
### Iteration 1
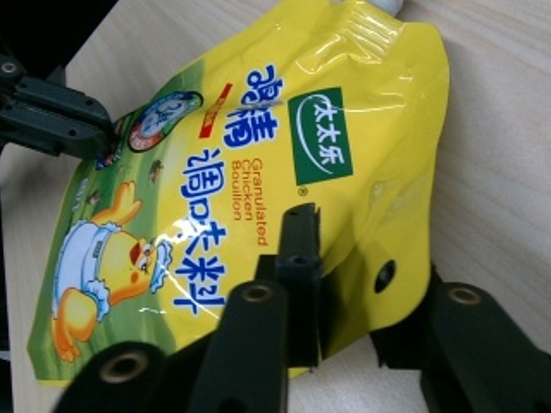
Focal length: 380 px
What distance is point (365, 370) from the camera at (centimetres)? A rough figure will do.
11 centimetres

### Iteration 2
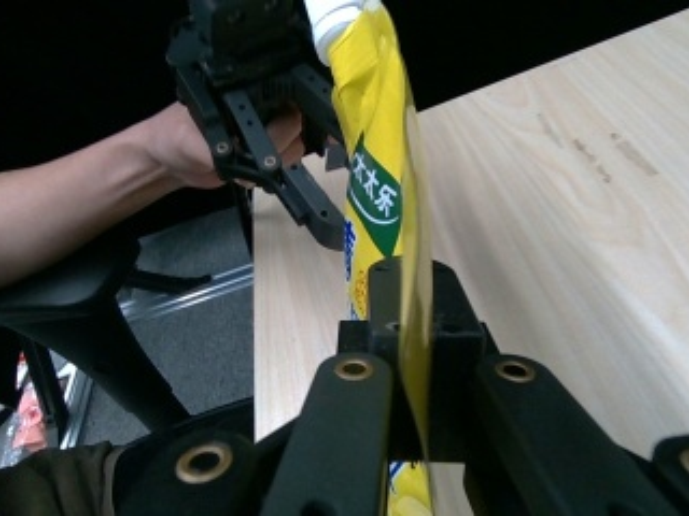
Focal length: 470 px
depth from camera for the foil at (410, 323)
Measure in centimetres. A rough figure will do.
8 centimetres
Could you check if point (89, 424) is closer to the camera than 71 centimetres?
no
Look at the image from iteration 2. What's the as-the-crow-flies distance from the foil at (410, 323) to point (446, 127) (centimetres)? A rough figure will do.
36 centimetres
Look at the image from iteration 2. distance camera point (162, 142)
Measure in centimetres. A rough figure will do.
33 centimetres

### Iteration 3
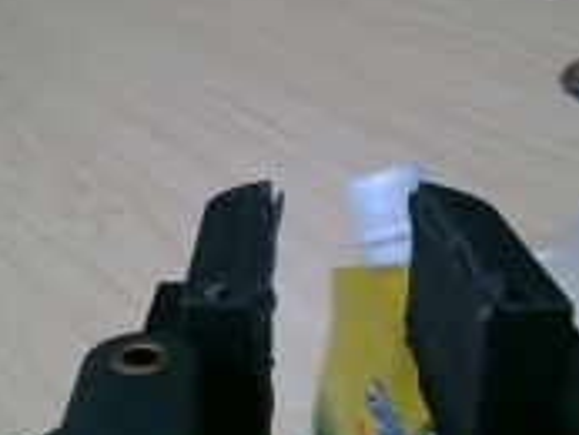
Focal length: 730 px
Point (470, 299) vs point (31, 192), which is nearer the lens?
point (470, 299)
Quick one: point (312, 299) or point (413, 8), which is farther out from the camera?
point (413, 8)
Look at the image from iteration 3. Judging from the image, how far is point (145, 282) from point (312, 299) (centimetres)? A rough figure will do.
10 centimetres
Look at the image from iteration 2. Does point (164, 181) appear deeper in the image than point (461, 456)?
yes
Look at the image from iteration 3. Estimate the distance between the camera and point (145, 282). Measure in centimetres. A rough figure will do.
41 centimetres
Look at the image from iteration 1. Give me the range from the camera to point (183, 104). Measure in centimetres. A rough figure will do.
18 centimetres
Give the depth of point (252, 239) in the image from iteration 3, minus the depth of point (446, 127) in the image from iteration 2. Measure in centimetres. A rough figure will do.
-32 centimetres
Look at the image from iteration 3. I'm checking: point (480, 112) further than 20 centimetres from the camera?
yes
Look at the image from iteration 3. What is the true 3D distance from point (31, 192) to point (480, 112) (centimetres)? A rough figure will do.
30 centimetres
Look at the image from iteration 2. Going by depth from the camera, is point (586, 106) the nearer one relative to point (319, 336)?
no
